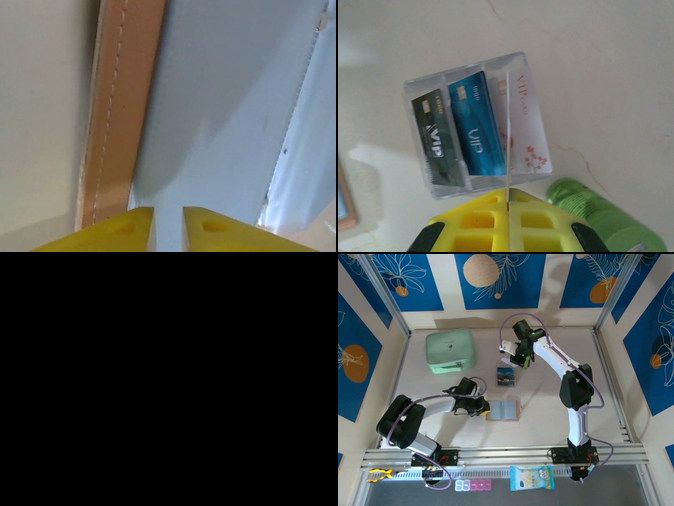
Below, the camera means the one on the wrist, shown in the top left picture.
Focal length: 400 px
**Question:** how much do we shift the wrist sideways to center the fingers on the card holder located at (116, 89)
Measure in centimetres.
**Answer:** left: 1.0

